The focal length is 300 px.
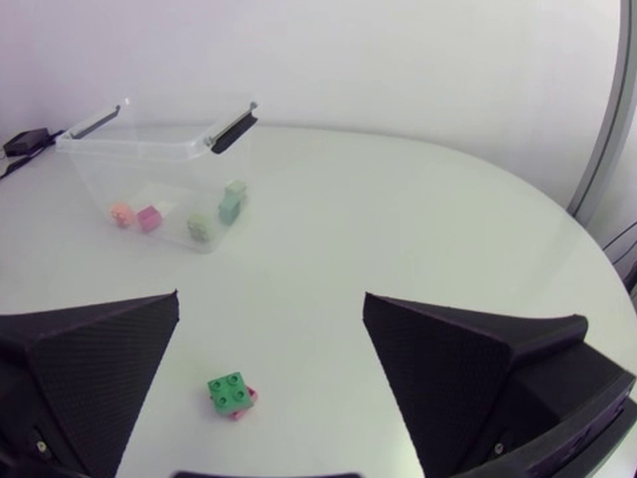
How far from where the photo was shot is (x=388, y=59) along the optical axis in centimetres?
58.4

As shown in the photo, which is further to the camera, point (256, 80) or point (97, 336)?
point (256, 80)

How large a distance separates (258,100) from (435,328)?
0.381 meters

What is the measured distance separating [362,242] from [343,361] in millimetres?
185

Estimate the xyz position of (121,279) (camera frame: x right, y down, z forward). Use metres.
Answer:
(-0.271, 0.061, 0.354)

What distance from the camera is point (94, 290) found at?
0.334m

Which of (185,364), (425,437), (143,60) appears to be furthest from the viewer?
(143,60)

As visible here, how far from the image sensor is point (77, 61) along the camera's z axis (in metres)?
0.593

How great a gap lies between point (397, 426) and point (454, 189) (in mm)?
447

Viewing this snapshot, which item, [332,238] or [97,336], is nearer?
[97,336]

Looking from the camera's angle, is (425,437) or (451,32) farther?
(451,32)

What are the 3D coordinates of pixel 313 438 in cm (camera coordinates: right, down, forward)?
(0.3, 18.8, 23.9)

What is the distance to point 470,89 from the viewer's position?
59.7 centimetres

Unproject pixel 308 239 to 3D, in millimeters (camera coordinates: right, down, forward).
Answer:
(-14, 1, 432)

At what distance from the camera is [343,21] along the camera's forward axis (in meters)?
0.535

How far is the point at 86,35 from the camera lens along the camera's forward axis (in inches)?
21.09

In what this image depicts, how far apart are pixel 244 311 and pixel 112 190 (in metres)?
0.264

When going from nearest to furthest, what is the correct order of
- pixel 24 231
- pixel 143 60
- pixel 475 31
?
1. pixel 24 231
2. pixel 475 31
3. pixel 143 60

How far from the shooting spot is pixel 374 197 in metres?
0.513

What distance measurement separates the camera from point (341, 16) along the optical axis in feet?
1.728

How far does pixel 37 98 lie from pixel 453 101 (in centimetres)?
139.8

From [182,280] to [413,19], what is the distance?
0.677 metres

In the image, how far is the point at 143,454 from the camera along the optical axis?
200 millimetres
